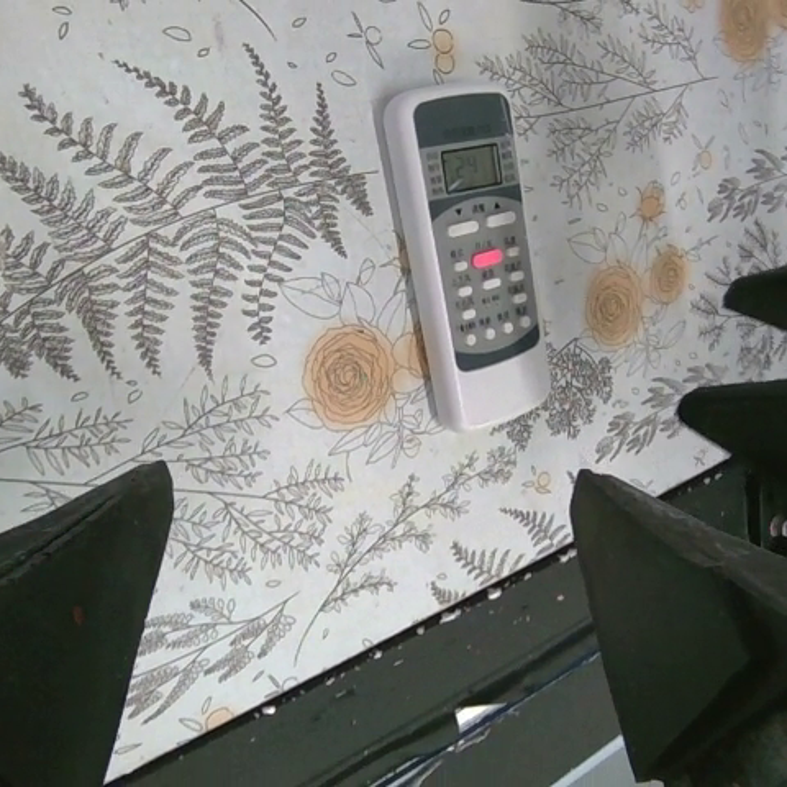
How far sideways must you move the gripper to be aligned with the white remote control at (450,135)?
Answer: 2.7 centimetres right
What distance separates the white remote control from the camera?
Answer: 26.1 centimetres
